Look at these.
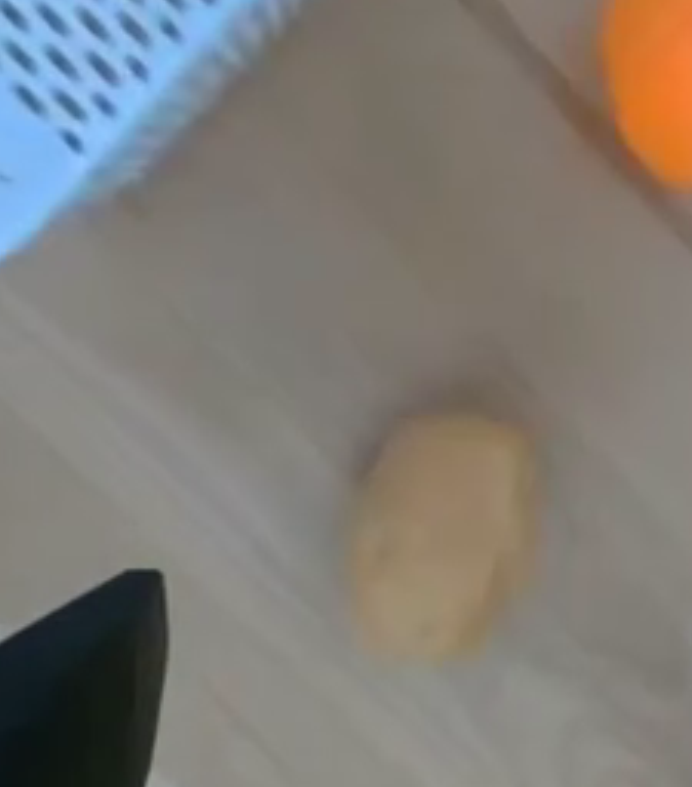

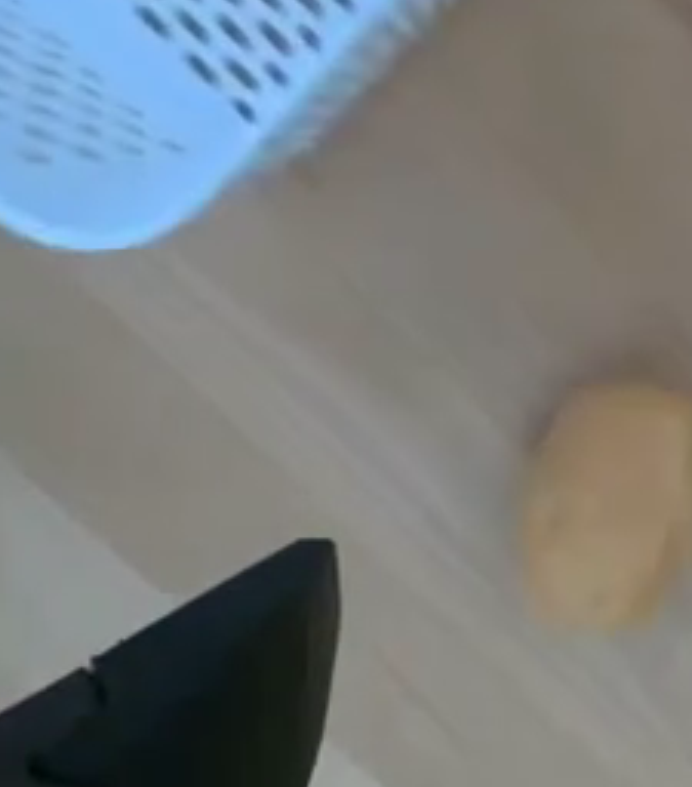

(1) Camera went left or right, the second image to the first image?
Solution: right
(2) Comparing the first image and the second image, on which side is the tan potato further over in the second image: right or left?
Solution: right
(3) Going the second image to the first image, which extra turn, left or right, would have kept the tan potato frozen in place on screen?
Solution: left
